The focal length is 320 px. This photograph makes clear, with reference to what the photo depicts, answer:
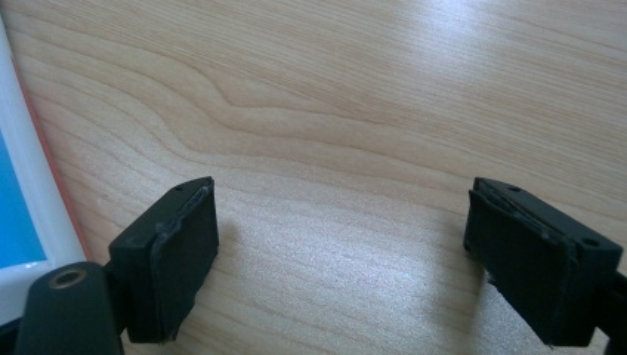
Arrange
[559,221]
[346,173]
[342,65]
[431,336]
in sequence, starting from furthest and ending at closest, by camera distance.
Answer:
[342,65]
[346,173]
[431,336]
[559,221]

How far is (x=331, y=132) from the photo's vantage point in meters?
0.125

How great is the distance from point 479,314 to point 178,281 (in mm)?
85

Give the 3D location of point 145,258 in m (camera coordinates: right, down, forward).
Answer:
(-0.029, 0.014, 0.056)

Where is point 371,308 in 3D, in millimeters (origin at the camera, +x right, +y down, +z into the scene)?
(18, 39, 96)

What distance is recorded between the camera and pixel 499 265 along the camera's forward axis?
7.8 centimetres

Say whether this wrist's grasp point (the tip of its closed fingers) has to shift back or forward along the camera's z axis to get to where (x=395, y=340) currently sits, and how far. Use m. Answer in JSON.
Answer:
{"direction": "back", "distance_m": 0.021}

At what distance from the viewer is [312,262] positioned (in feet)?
0.335

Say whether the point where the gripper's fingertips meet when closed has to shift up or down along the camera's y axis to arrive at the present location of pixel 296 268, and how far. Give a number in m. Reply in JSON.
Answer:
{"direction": "down", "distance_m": 0.022}

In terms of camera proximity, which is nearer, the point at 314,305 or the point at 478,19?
the point at 314,305

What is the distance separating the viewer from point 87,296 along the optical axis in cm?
5.0

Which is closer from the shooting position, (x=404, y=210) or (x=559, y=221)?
(x=559, y=221)

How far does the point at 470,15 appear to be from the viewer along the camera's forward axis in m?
0.158

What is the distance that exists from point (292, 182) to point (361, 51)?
0.241 feet

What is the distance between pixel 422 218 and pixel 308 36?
0.099 metres

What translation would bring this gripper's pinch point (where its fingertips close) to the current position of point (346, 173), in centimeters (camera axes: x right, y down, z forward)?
(0.3, -0.8, 0.4)

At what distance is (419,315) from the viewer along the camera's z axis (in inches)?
3.72

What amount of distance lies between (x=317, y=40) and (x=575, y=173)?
0.118 meters

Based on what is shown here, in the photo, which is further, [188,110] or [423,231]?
[188,110]

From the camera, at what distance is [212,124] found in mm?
127

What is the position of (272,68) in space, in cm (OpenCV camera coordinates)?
(-1.8, -4.8, 14.1)

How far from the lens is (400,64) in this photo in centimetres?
14.2

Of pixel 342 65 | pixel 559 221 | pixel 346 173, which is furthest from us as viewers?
pixel 342 65

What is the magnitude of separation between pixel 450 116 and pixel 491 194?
57 millimetres

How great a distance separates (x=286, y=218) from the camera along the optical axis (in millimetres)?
109

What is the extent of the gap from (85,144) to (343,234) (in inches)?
4.12

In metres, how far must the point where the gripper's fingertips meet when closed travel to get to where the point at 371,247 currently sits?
0.021
